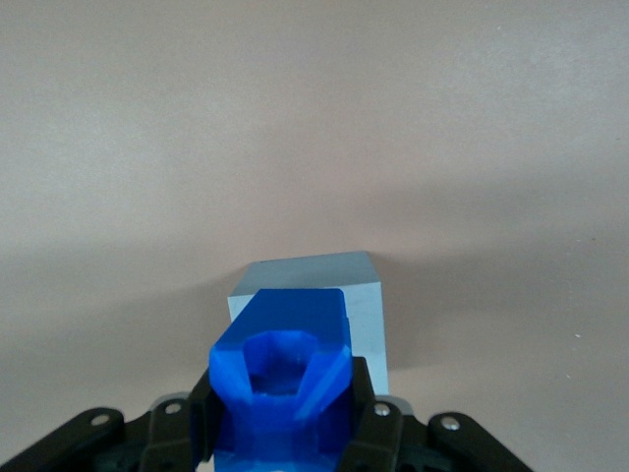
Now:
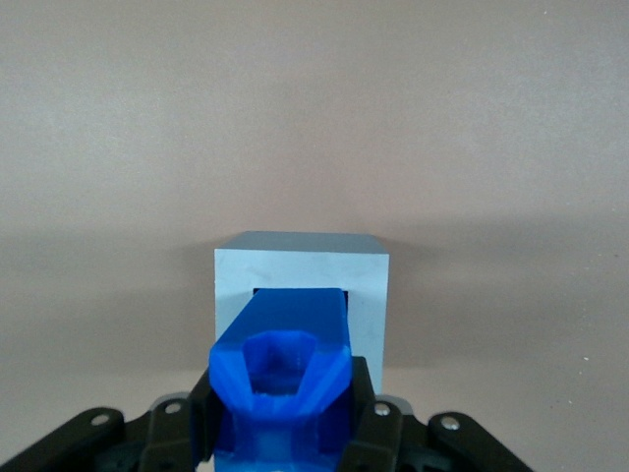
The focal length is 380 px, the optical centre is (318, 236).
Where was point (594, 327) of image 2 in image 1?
[581, 306]
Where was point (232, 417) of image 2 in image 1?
on the gripper
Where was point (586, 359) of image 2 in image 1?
[578, 336]
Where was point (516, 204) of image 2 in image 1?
[495, 204]
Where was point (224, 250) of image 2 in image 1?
[234, 293]
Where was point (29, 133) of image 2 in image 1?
[43, 201]
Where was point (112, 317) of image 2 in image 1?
[141, 354]
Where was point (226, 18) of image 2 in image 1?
[205, 72]
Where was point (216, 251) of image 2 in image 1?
[227, 295]
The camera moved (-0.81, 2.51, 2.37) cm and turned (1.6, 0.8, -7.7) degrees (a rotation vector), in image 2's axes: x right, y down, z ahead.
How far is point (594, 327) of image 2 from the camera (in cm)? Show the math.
Same point in image 1: (581, 306)
Lens distortion: small
With the camera's turn undone = (581, 306) rotated by (-1.6, -0.8, 7.7) degrees = (563, 351)
Parallax in x = 563 - 594 = -31 px
Pixels from centre = 563 - 318 = 245 px
Depth = (focal length * move right - pixels from centre * move ahead) / parallax = (380 * (-0.81) - 245 * 2.37) / (-31) = (-307.8 - 580.65) / (-31) = -888.45 / (-31) = 28.7 cm
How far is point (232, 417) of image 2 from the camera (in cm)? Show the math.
Same point in image 1: it moves with the camera, so can't triangulate
Depth by eye ~ 12.2 cm
